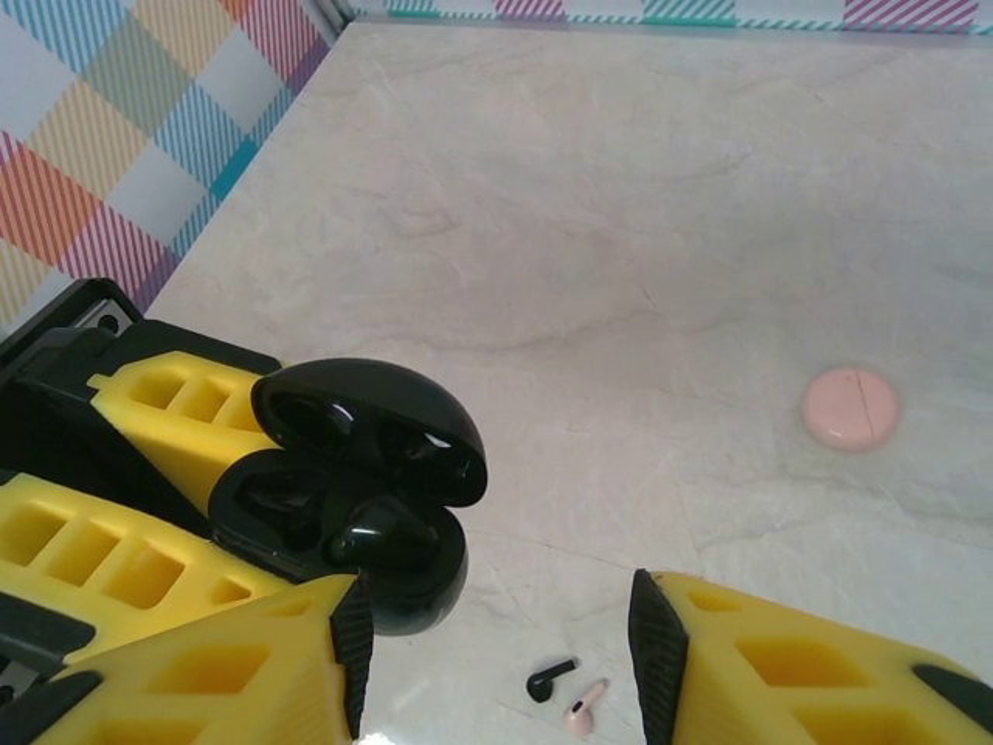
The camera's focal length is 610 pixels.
Query: Tell me whether the case seen at column 349, row 512 sits left of the fingers.
A) No
B) Yes
Result: B
Query: I'd like the distance from the camera to the pale pink earbud seen at column 582, row 711.
A) 724 mm
B) 351 mm
Result: B
Query: Along the hand's up/down axis, how far is the pale pink earbud seen at column 582, row 711 from the gripper's pointing line?
A) up by 257 mm
B) down by 257 mm
Result: B
Query: how much left or right till im lined up with the round pink puck seen at column 851, row 408
A) left by 211 mm
B) right by 211 mm
Result: B
Query: the 3d offset from hand to the black earbud seen at column 550, row 677 in hand frame
A) right by 34 mm / down by 251 mm / forward by 179 mm
B) right by 34 mm / up by 251 mm / forward by 179 mm
C) left by 34 mm / down by 251 mm / forward by 179 mm
D) left by 34 mm / up by 251 mm / forward by 179 mm
Result: A
Query: Moving forward 580 mm along where it's aimed, does the hand stay short of the round pink puck seen at column 851, row 408?
A) No
B) Yes
Result: A
Query: In the direction the gripper is pointing, how far off is the case seen at column 349, row 512?
Result: 18 mm
Query: How far is the pale pink earbud seen at column 582, row 711 displaced sideways from the gripper fingers?
A) right by 52 mm
B) left by 52 mm
Result: A
